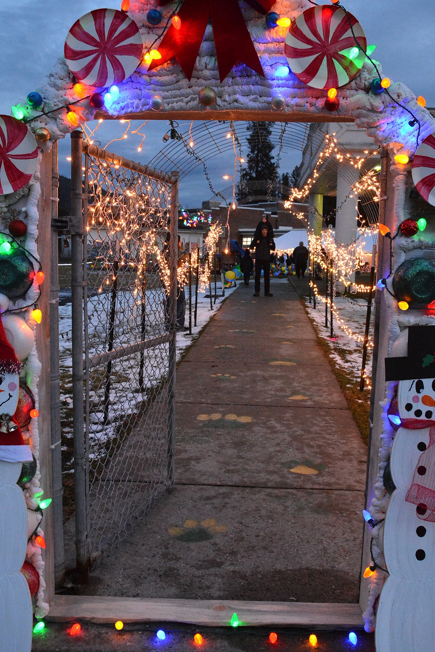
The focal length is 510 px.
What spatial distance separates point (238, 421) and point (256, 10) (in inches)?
144

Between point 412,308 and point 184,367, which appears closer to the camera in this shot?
point 412,308

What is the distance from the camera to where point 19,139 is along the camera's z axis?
200 centimetres

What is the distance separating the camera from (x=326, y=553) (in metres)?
2.85

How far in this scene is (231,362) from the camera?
289 inches

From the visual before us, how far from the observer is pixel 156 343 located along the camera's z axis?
332 cm

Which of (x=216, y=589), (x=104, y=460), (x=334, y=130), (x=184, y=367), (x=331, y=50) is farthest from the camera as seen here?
(x=334, y=130)

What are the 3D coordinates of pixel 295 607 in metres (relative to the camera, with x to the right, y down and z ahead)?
(0.36, 1.30, 2.33)

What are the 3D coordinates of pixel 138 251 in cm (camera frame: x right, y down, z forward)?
(-51, -48, 329)

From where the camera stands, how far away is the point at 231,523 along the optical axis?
125 inches

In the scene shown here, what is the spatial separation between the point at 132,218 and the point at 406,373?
184 centimetres

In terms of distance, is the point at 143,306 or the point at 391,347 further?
the point at 143,306

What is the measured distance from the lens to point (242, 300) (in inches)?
564

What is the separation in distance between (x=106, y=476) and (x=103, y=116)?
7.82 ft

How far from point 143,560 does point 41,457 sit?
96cm

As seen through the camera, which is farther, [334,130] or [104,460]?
[334,130]

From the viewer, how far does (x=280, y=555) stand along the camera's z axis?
283 centimetres

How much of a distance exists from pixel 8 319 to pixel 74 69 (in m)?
1.05

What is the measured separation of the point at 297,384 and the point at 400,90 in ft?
14.9

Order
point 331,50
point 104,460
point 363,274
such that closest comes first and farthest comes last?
point 331,50 → point 104,460 → point 363,274

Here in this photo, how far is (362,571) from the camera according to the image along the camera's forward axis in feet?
7.69

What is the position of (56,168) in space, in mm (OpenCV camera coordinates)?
(-744, -725, 2355)

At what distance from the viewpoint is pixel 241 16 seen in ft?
6.84
